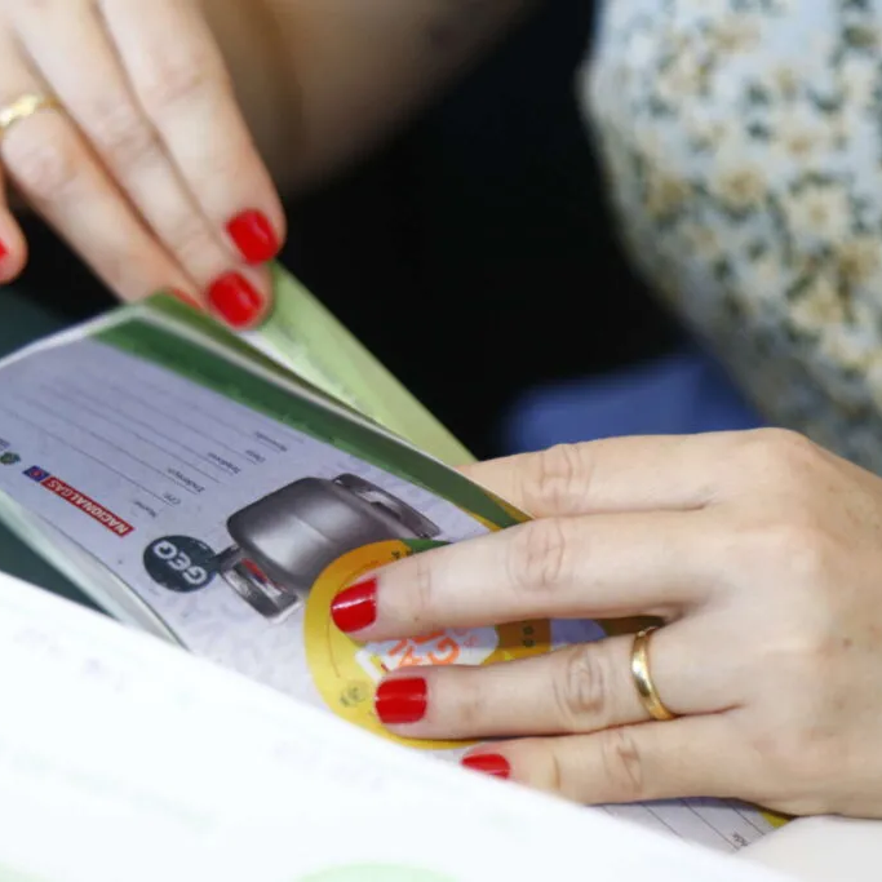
(1) How much length does the gold ring near [646, 677] have in centimetres? Digits only.
Solution: 1.8
(2) What distance is the gold ring near [646, 677] from the camera at in centimetres? Digits only.
Solution: 36.1
(3) Camera distance of the folded pamphlet near [240, 508] in centimetres? Digits only.
Solution: 37.7
